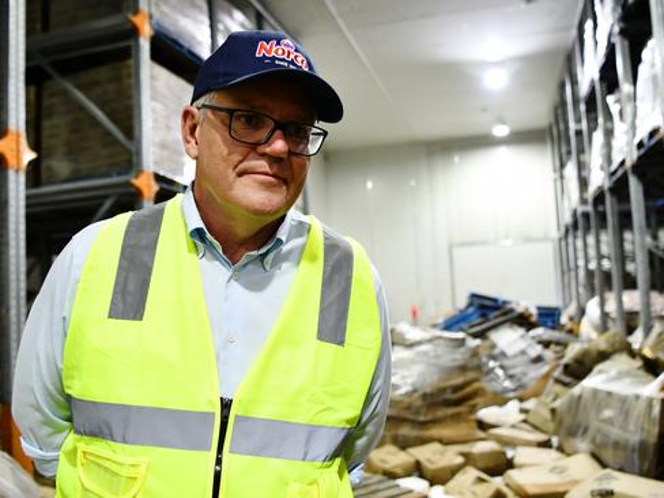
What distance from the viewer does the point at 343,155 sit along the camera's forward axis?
16.9m

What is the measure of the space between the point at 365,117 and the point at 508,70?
12.3 ft

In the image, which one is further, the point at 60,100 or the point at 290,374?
the point at 60,100

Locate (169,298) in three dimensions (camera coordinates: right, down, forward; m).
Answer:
(-0.40, 0.12, 1.36)

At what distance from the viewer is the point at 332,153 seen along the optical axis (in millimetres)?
16966

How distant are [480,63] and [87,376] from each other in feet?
35.5

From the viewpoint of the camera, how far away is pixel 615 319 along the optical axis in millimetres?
7607

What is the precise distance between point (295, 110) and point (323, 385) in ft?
2.42

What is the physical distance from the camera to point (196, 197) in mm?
1589

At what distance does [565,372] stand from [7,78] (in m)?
5.49

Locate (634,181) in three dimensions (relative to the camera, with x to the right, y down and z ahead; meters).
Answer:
(3.15, -0.70, 5.96)

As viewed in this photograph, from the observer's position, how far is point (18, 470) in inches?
93.4

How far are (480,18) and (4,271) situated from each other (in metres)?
8.18

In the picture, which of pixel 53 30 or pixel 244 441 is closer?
pixel 244 441

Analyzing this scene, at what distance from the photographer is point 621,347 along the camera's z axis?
5.32m

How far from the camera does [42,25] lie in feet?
16.3

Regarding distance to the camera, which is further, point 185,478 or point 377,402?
point 377,402

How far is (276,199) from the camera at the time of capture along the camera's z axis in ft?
4.79

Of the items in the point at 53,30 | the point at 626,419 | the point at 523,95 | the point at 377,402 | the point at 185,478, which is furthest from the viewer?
the point at 523,95

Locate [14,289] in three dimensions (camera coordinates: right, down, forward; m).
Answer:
(-1.89, 0.24, 3.20)

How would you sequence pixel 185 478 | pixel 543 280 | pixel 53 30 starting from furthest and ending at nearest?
pixel 543 280
pixel 53 30
pixel 185 478

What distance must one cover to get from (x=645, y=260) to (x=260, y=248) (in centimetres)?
556

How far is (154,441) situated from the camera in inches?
48.7
